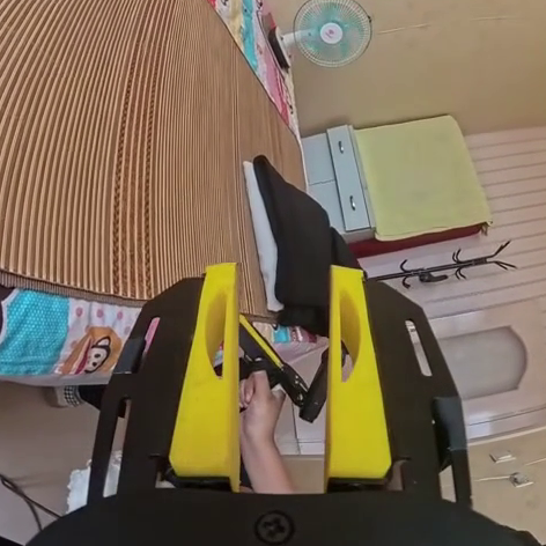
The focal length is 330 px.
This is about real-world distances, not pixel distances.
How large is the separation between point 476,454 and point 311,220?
149.7 centimetres

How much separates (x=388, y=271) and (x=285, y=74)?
173.5 centimetres

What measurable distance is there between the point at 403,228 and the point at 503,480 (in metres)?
1.816

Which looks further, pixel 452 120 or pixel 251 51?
pixel 452 120

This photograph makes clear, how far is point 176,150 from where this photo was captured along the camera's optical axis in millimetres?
546

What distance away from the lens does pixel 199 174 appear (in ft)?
2.025

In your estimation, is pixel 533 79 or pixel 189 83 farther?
pixel 533 79

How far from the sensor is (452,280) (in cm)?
248.2

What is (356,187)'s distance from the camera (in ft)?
7.775

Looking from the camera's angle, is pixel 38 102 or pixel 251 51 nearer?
pixel 38 102

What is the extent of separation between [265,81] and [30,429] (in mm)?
1484

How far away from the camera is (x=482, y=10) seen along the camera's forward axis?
4.509 feet

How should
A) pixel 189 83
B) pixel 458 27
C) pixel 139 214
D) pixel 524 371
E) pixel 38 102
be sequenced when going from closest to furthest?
pixel 38 102 → pixel 139 214 → pixel 189 83 → pixel 458 27 → pixel 524 371

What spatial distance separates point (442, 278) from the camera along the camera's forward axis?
2.419 meters

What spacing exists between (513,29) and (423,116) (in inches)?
41.99

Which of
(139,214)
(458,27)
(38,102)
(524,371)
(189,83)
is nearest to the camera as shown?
(38,102)

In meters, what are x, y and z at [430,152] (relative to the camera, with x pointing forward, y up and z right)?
(2.377, 0.992, 1.282)

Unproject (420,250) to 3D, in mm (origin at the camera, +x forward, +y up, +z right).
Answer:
(2580, 191, 1241)

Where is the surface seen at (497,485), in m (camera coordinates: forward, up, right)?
(0.991, -0.891, 0.931)

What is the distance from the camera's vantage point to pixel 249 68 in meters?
1.022

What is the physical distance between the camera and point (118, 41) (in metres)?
0.412

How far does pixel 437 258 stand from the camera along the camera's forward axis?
252.8cm

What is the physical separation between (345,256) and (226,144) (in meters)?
0.568
